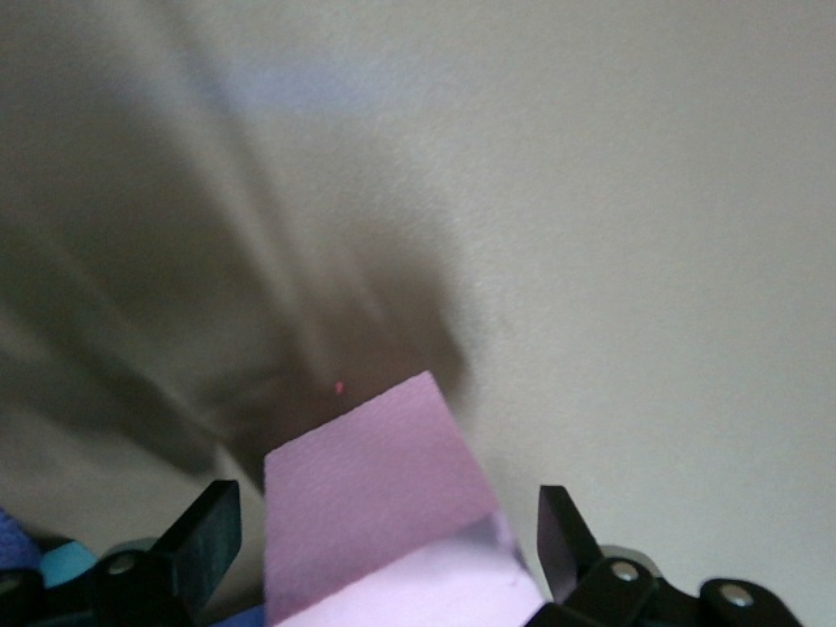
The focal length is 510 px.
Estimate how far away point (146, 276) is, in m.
0.129
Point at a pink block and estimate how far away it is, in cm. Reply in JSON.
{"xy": [384, 482], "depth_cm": 12.7}
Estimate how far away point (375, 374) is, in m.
0.158
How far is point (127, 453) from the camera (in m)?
0.148
